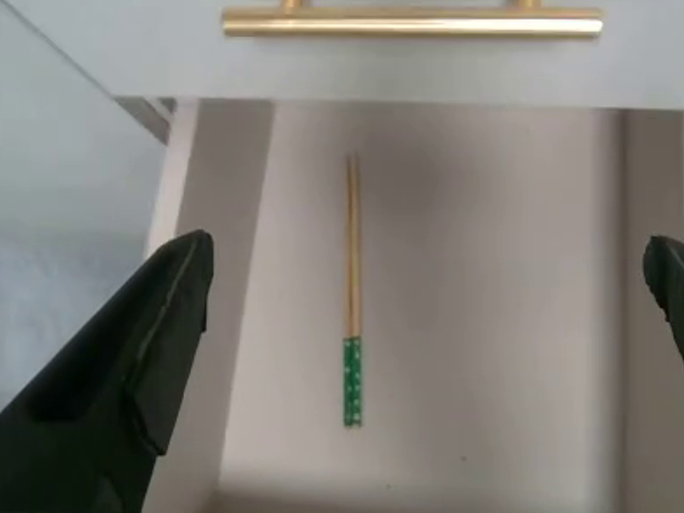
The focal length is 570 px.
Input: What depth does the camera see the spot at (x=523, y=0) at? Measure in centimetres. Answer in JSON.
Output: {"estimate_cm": 20.0}
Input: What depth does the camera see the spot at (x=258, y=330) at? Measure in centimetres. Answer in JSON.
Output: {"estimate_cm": 50.6}
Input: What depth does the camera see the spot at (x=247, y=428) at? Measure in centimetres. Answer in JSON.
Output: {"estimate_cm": 49.1}
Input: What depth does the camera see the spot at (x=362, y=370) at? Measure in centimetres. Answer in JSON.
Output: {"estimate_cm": 49.8}
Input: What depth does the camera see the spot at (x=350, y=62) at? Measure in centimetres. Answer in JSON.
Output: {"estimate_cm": 25.9}
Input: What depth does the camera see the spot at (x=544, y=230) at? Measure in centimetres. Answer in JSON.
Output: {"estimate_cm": 49.6}
